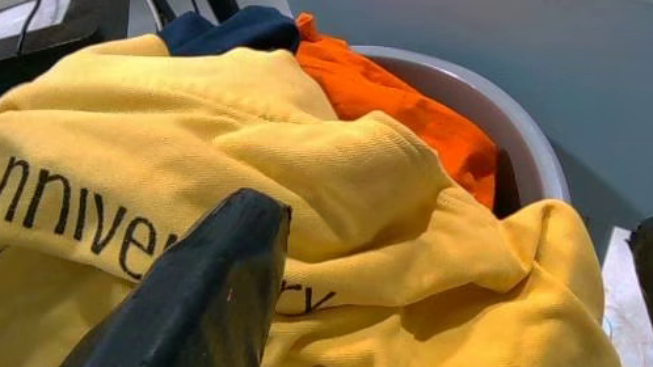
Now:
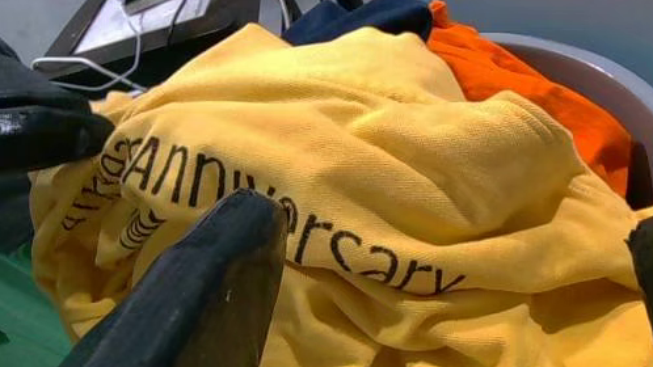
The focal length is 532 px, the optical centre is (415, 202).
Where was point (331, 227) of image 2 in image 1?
hidden
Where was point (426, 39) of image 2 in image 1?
[295, 54]
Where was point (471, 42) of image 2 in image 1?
[340, 56]
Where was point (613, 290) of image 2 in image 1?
[478, 294]
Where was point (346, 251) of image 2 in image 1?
hidden
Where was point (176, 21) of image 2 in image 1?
[27, 29]
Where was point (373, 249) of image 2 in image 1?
hidden
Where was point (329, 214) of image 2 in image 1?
hidden
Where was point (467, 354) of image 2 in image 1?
out of view
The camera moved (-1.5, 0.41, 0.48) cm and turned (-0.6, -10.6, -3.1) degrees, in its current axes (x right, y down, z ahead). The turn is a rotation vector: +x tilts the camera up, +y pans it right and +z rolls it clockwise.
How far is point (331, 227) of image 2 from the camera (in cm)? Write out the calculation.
In image 1: hidden, so can't triangulate
Depth ~ 21.1 cm
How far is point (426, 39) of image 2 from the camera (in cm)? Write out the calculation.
In image 1: (295, 54)
Lens distortion: small
Without the rotation = (295, 54) rotated by (0.6, 10.6, 3.1) degrees = (403, 48)
Parallax in x = 403 - 426 = -23 px
Pixels from centre = 403 - 415 = -12 px
Depth = (focal length * move right - pixels from centre * move ahead) / parallax = (532 * (-1.5) - (-12) * 0.48) / (-23) = (-798 - (-5.76)) / (-23) = -792.24 / (-23) = 34.4 cm
